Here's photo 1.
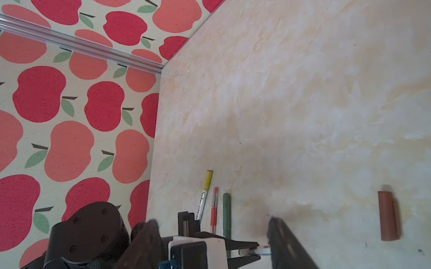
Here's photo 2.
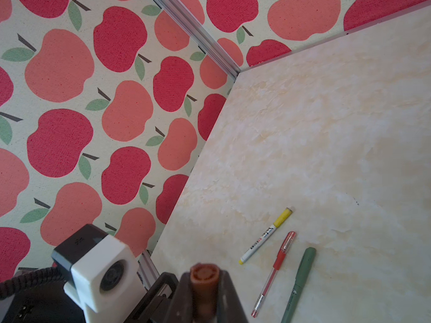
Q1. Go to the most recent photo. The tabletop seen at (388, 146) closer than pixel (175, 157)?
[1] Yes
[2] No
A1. [1] Yes

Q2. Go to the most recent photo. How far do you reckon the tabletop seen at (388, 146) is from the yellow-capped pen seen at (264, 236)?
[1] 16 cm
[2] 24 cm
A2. [2] 24 cm

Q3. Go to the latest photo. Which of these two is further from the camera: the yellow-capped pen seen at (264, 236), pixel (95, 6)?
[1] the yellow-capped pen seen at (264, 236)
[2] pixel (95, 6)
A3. [2] pixel (95, 6)

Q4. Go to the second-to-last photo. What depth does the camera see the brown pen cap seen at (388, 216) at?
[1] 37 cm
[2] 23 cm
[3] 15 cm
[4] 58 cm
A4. [2] 23 cm

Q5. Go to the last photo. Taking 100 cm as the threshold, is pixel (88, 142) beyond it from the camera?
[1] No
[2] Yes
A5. [1] No

